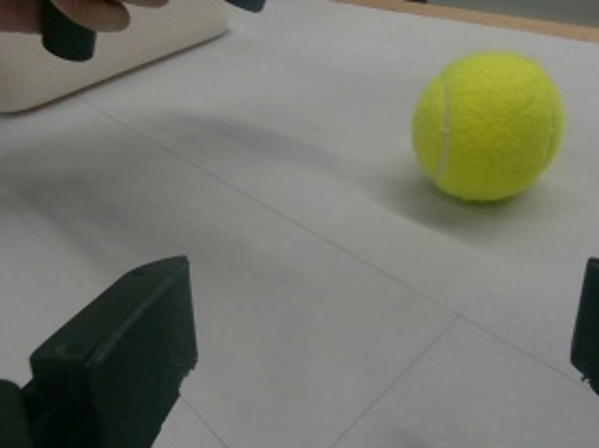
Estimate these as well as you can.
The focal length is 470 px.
**Does a 5 centimetres opening suffice to grasp the ball at pixel (488, 128) across its width? True or false?**
False.

**What depth would a depth sensor at the camera report for the ball at pixel (488, 128) (cm)? Answer in a sentence.**
Relative to the camera, the ball at pixel (488, 128) sits at a depth of 19.0 centimetres.

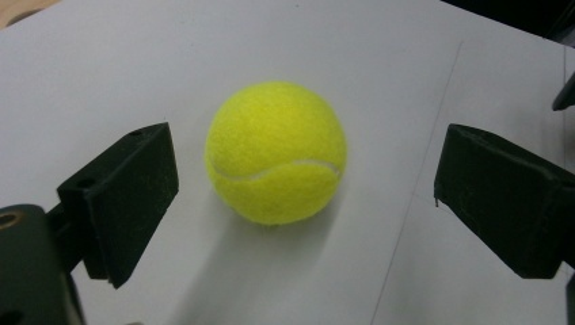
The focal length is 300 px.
**Does a 3 centimetres opening suffice to grasp the yellow tennis ball at pixel (275, 153) across its width? True or false?**
False.

**What depth would a depth sensor at the camera report for the yellow tennis ball at pixel (275, 153) (cm)? Answer in a sentence.**
Relative to the camera, the yellow tennis ball at pixel (275, 153) sits at a depth of 11.2 centimetres.

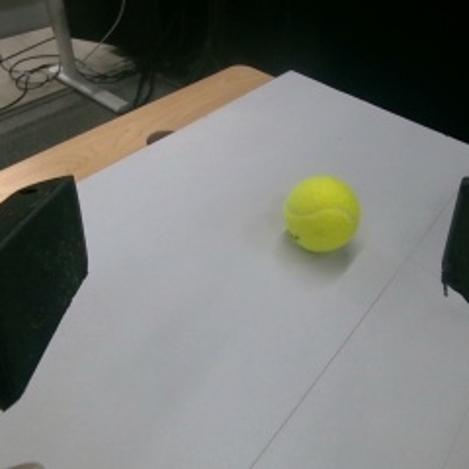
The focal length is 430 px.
**Does a 3.4 centimetres opening suffice to grasp the tennis ball at pixel (323, 213) across its width? True or false?**
False.

**What depth would a depth sensor at the camera report for the tennis ball at pixel (323, 213) (cm)? Answer in a sentence.**
Relative to the camera, the tennis ball at pixel (323, 213) sits at a depth of 34.8 centimetres.

